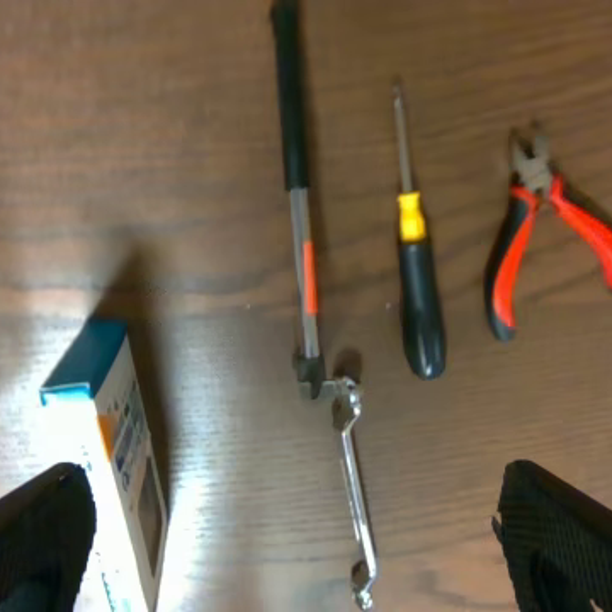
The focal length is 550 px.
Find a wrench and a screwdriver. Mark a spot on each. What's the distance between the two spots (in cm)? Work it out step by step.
Wrench: pixel (349, 396), depth ≈ 30.0 cm
Screwdriver: pixel (420, 305), depth ≈ 27.9 cm
Difference across the image ≈ 6.0 cm
Depth difference = 30.0 - 27.9 = 2.1 cm
Distance = √(difference across the image² + depth difference²) = √(6.0² + 2.1²) = 6.4 cm
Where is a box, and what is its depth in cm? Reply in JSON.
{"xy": [92, 398], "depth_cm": 21.7}
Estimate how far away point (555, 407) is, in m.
0.325
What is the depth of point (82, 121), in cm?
25.4
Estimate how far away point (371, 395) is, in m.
0.312
